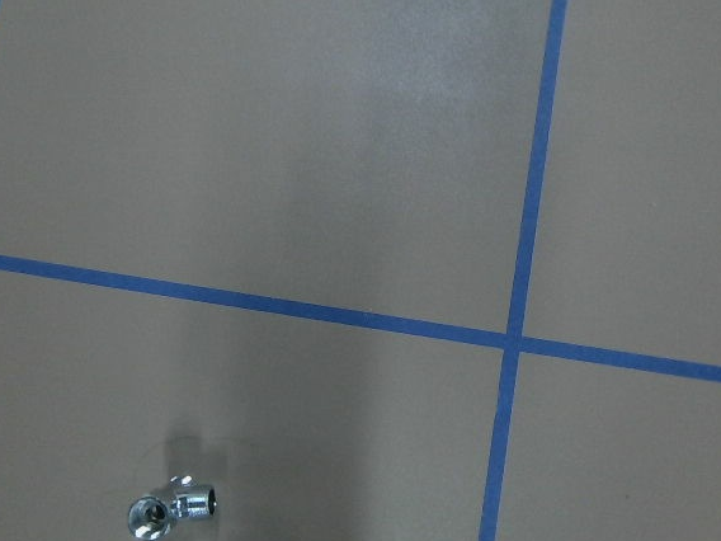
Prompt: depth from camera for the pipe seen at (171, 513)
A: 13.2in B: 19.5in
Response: A: 13.2in

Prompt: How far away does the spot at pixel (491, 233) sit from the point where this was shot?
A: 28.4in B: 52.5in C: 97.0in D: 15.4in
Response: D: 15.4in

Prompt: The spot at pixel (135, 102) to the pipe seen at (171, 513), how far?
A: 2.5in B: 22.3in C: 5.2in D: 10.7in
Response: D: 10.7in

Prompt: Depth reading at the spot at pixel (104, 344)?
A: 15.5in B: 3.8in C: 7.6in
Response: A: 15.5in

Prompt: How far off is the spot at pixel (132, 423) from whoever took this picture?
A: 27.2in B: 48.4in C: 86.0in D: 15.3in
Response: D: 15.3in

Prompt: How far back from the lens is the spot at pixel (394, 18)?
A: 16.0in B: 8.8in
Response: A: 16.0in

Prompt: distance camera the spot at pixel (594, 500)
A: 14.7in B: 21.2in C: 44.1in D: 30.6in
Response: A: 14.7in

